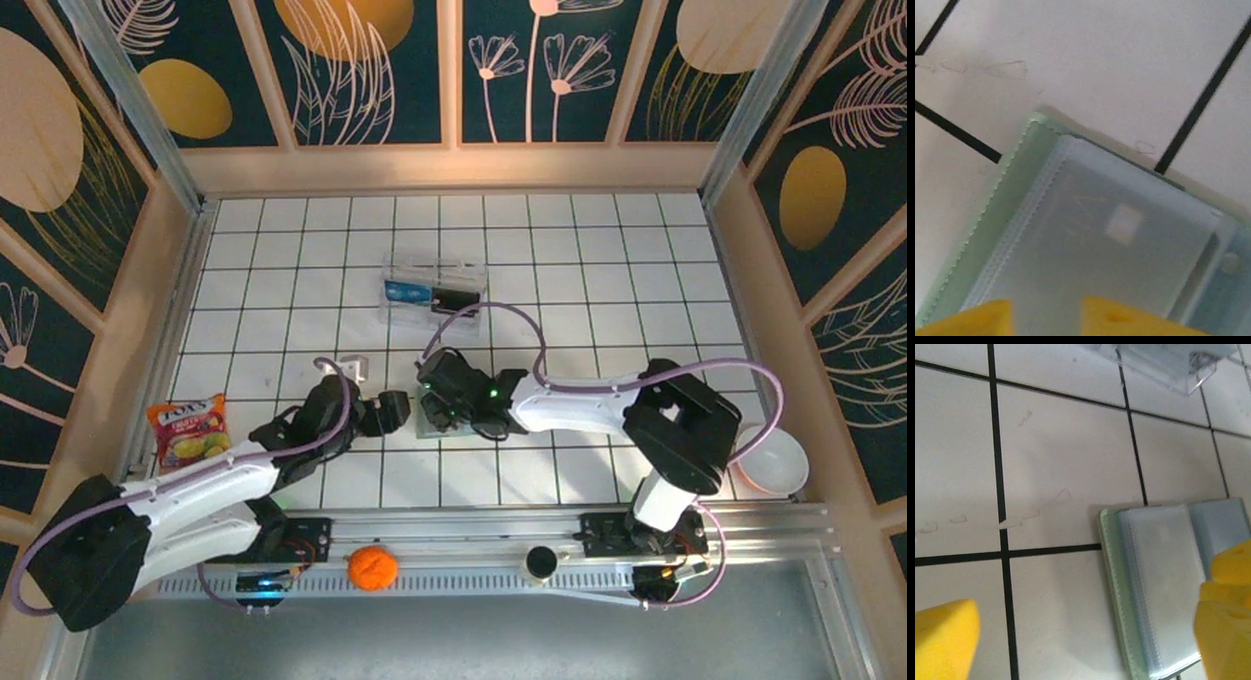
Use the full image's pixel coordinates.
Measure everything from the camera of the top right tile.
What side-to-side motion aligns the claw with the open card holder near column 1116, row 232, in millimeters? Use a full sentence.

The lateral offset of the open card holder near column 1116, row 232 from the gripper fingertips is 22 mm right.

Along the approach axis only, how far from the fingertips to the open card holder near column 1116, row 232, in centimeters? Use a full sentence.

The approach-axis offset between the TCP and the open card holder near column 1116, row 232 is 3.2 cm.

